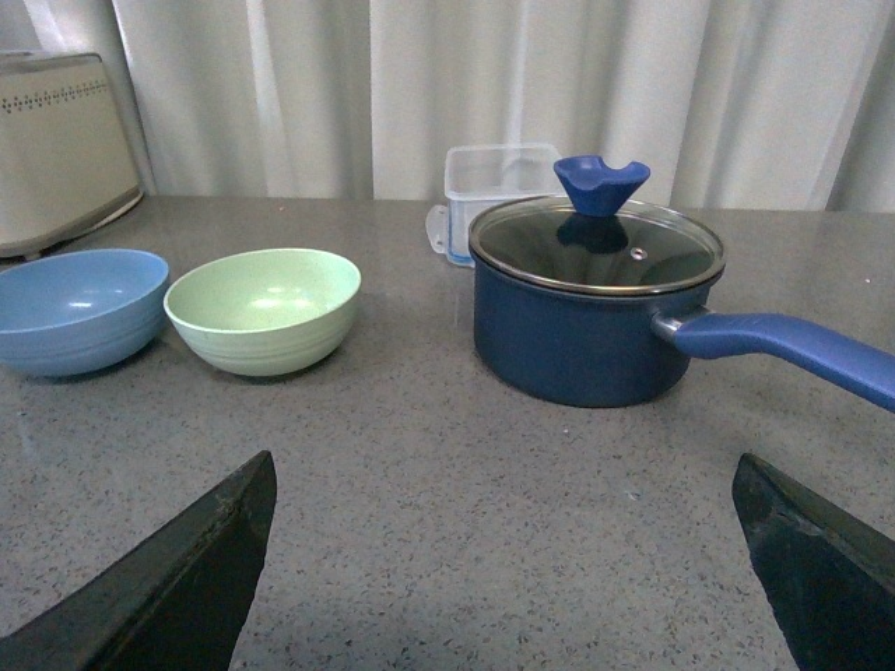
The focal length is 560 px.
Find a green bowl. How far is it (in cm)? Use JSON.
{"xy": [266, 311], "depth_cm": 44.0}
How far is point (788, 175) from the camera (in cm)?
68.9
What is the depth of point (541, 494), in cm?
29.2
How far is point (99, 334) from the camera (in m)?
0.358
